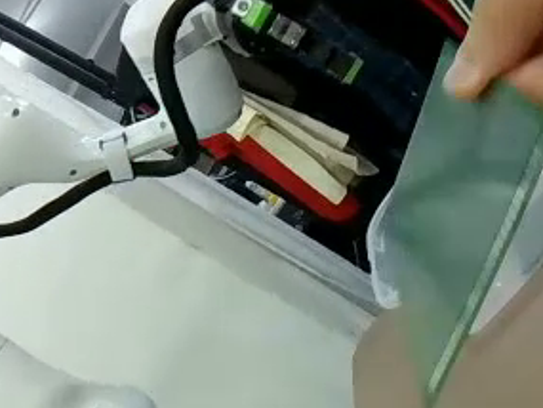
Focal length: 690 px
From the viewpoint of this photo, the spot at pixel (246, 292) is 186.9 centimetres away.
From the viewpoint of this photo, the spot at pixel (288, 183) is 201.5 centimetres away.
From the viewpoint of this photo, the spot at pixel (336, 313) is 198.6 centimetres away.
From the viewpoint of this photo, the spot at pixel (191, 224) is 195.0 centimetres away.
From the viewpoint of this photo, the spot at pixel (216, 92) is 76.1 centimetres away.
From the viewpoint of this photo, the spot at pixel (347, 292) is 213.8 centimetres away.
